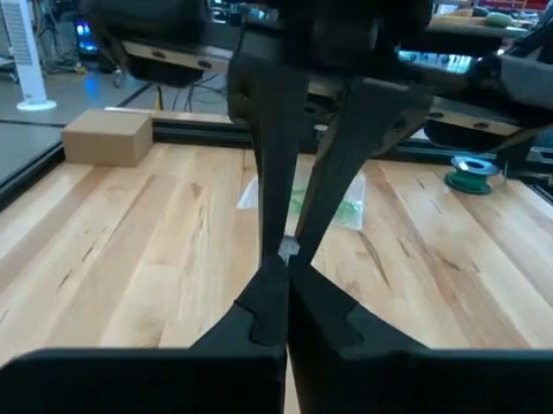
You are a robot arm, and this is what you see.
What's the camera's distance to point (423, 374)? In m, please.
0.037 m
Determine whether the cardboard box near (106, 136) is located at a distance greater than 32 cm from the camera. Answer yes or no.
yes
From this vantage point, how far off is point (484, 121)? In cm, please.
16.3 cm
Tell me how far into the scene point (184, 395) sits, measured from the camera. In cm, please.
3.5 cm
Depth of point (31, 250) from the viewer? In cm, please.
35.9 cm
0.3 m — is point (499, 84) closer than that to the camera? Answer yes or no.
yes
